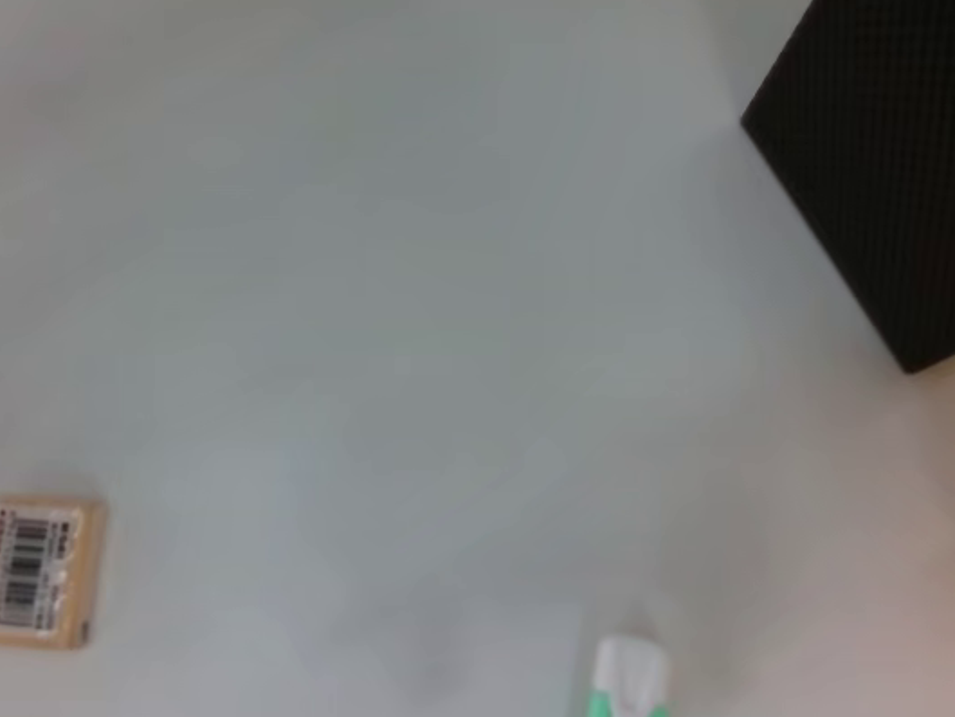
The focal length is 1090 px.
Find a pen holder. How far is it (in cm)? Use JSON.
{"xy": [882, 128], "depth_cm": 20.6}
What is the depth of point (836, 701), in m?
0.231
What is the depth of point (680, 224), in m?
0.256
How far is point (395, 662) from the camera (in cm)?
23.7
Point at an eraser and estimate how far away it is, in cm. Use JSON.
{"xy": [38, 571], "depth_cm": 23.5}
